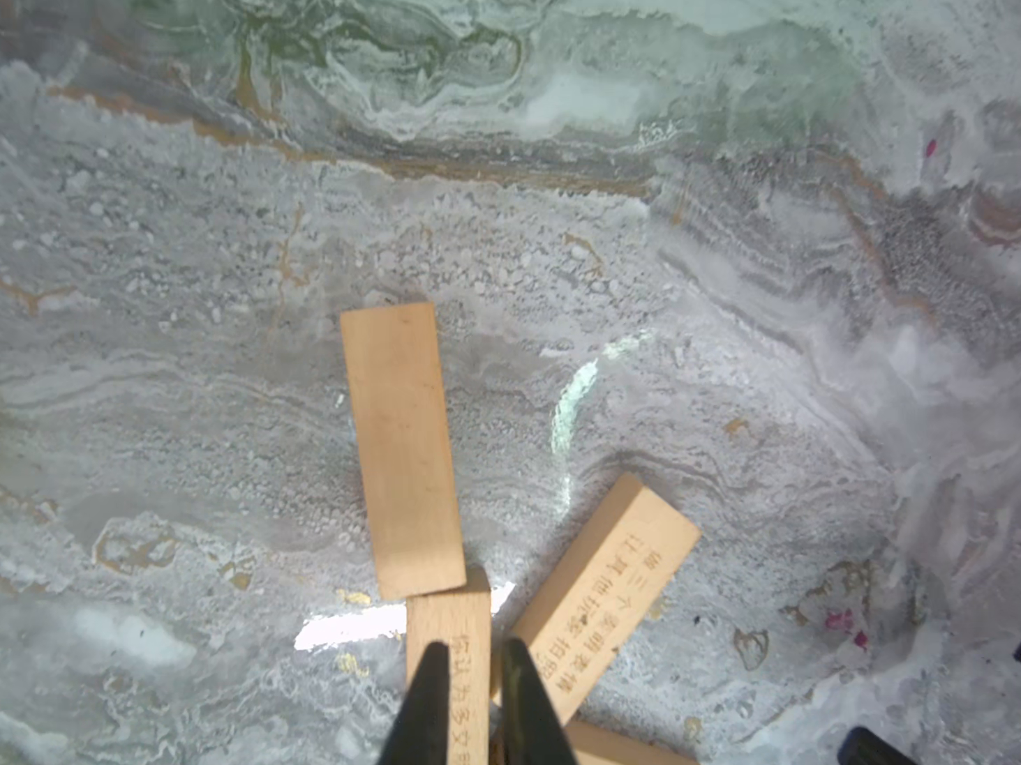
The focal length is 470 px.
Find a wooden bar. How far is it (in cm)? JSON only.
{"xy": [391, 346], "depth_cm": 12.3}
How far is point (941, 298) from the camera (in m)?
0.160
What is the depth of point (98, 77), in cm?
12.0
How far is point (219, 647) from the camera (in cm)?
13.9
